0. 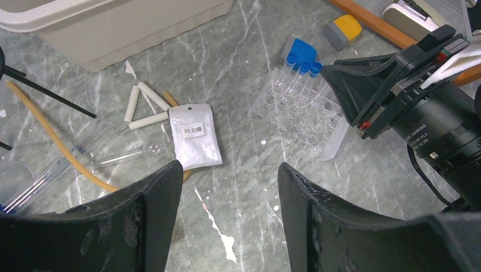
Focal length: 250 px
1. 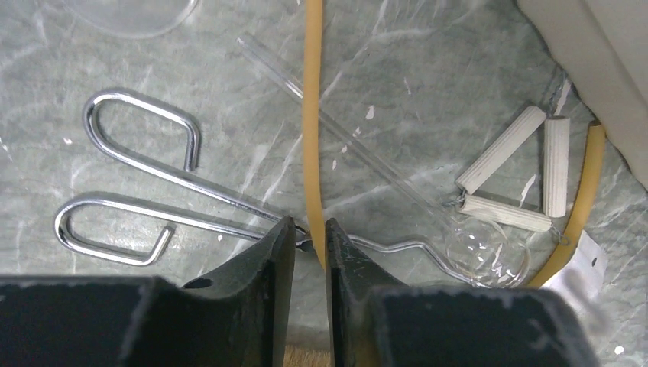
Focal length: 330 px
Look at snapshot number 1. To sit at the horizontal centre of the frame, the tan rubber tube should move left.
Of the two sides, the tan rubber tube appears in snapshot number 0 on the left.
